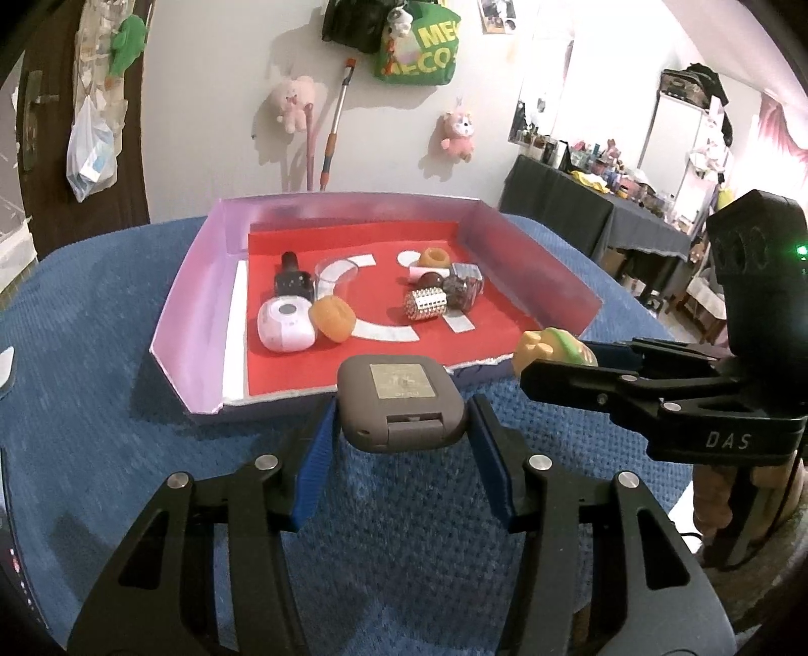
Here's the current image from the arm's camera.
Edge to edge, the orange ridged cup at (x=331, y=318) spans 3.7 centimeters.
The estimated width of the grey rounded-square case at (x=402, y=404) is 4.7 centimeters.
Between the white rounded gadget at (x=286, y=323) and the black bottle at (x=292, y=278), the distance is 6.5 centimeters.
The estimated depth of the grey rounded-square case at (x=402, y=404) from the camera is 10.9 centimeters.
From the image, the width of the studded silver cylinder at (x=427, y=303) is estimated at 3.7 centimeters.
